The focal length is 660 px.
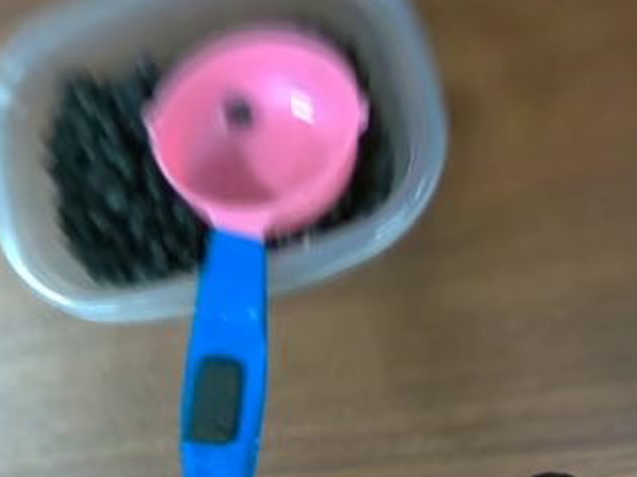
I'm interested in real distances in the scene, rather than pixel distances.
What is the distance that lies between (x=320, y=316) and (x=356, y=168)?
0.068 m

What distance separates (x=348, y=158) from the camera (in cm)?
22.7

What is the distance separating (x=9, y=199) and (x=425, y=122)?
150 mm

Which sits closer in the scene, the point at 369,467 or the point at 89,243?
the point at 89,243

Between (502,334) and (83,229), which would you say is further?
(502,334)

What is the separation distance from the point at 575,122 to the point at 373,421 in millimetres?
151

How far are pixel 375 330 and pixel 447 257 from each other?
4.3 centimetres

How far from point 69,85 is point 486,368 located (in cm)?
20.5

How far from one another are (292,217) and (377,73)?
78mm

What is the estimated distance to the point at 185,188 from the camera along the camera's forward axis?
8.92 inches

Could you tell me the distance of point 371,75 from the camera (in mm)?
270

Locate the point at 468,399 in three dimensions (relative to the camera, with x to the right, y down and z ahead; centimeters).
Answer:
(6.1, 6.7, 28.1)

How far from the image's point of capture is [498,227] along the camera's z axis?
289 millimetres

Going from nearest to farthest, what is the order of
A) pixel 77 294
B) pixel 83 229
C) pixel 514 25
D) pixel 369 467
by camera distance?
1. pixel 77 294
2. pixel 83 229
3. pixel 369 467
4. pixel 514 25

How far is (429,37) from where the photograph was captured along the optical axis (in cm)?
30.3

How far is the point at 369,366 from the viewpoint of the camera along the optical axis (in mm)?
285

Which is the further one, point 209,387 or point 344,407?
point 344,407

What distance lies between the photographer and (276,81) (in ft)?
0.847

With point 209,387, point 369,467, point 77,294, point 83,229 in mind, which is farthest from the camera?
point 369,467

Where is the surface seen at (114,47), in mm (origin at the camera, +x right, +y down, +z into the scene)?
(-80, -75, 251)

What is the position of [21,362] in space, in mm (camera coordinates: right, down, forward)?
(-142, 59, 294)

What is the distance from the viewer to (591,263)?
0.935ft

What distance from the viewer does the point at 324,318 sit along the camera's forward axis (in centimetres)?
28.9
